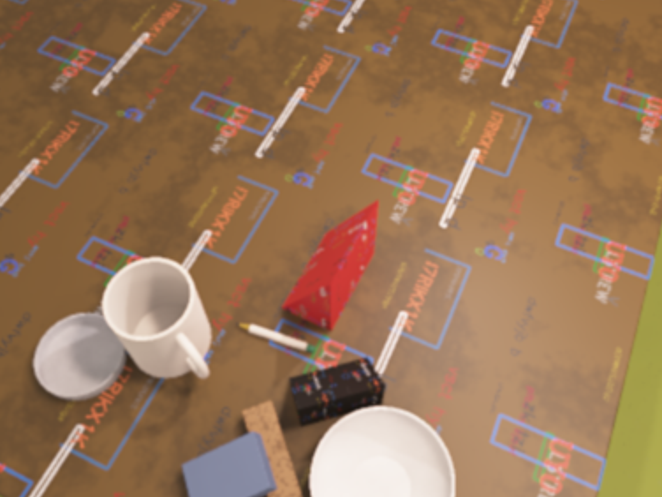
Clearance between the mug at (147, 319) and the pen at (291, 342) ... 0.029 m
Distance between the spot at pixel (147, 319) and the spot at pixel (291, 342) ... 0.167 m
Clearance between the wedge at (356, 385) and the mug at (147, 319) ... 0.087 m
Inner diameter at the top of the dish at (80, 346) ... 0.090 m
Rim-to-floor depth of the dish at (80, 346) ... 0.015 m
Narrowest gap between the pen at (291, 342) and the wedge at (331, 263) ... 0.025 m
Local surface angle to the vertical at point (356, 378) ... 41 deg
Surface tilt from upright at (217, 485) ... 73 deg
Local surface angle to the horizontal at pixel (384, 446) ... 37 deg
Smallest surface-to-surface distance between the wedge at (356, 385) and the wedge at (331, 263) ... 0.039 m
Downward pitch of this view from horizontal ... 61 deg
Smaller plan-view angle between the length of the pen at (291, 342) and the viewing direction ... 69 deg
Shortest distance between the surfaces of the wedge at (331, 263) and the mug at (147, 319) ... 0.084 m
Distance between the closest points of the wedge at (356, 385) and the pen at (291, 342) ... 0.019 m
